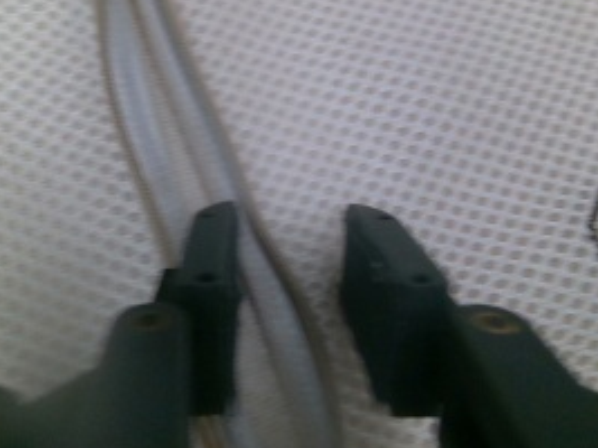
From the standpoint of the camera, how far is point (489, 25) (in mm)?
112

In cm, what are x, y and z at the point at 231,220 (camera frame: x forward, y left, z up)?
(8.8, 1.2, 0.1)

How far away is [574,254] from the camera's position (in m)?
0.102

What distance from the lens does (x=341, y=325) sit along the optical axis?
0.095 meters

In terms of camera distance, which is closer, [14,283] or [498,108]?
[14,283]

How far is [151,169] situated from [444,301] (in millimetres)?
58

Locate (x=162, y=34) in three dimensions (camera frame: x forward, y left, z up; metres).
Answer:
(0.097, 0.028, 0.039)

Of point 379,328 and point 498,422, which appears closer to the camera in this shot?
point 498,422

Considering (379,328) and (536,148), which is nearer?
(379,328)

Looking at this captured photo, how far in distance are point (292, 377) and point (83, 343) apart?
39mm

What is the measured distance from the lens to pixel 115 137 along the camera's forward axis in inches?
3.62

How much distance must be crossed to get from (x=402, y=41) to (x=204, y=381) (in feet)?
0.263

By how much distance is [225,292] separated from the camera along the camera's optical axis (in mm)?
72

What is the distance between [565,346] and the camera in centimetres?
10.1

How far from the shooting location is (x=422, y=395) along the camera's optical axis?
0.255 ft

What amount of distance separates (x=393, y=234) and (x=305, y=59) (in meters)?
0.043

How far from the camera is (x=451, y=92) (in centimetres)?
10.7

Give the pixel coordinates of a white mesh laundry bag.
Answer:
(500, 81)
